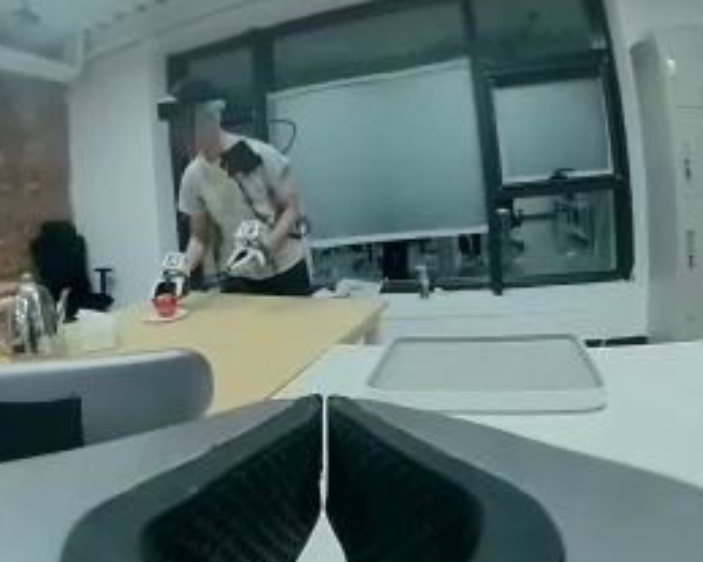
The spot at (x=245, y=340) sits 107 cm from the camera.
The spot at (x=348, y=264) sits 305 cm from the camera.
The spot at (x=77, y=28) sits 267 cm from the camera.
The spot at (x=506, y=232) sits 270 cm from the camera.
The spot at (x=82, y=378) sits 10 cm from the camera.
